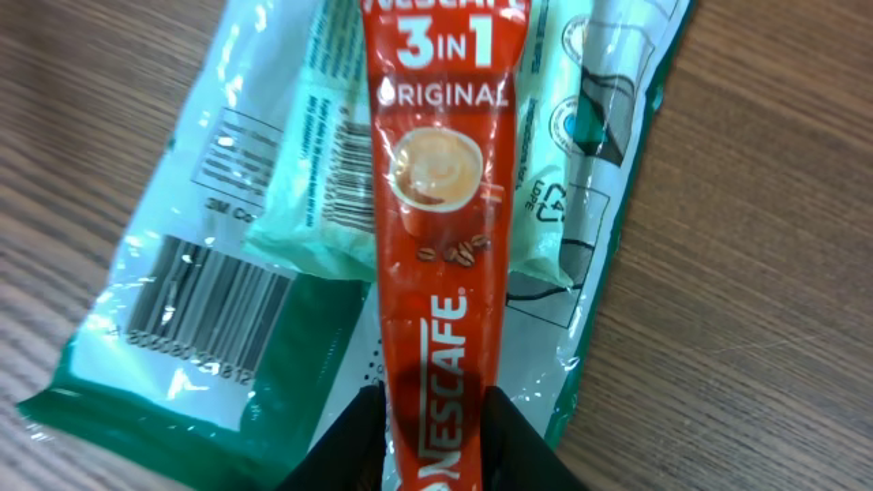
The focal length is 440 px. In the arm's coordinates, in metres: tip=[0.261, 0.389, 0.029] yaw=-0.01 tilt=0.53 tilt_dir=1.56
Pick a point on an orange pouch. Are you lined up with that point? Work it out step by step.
Orange pouch: pixel (444, 42)
Spot straight below the gripper: (431, 401)
Gap right in the picture ≈ 0.001 m
Gap up in the picture ≈ 0.070 m
Picture right, in the arm's axes = (cos(yaw), sin(yaw)) = (cos(-0.01), sin(-0.01)) = (1.000, -0.010)
Picture up, in the arm's axes = (-sin(yaw), cos(yaw)) = (0.010, 1.000)
Move = gap right * picture right + gap up * picture up = 0.001 * (1.000, -0.010) + 0.070 * (0.010, 1.000) = (0.002, 0.070) m
Goal = tip + move = (0.261, 0.389) + (0.002, 0.070) = (0.263, 0.459) m
Distance to move = sqrt(0.002^2 + 0.070^2) = 0.070 m
Lined up (within 0.02 m)? 0.070 >= 0.02, so no
